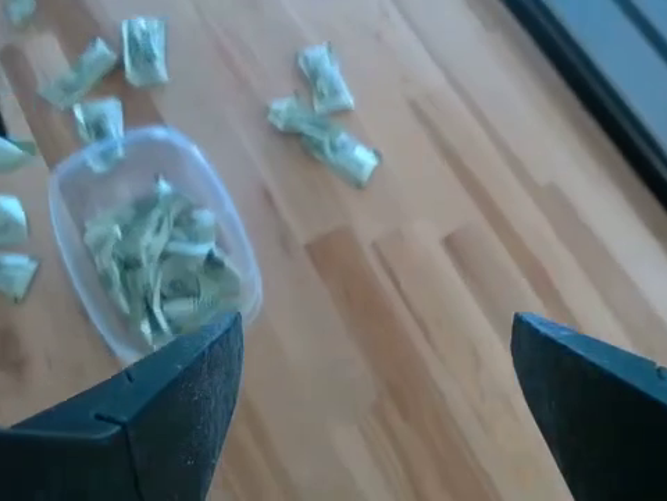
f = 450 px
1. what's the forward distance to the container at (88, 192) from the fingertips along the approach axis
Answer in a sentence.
The axial distance from the jaws to the container is 215 mm.
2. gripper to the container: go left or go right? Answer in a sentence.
For alignment with the container, the direction of travel is left.
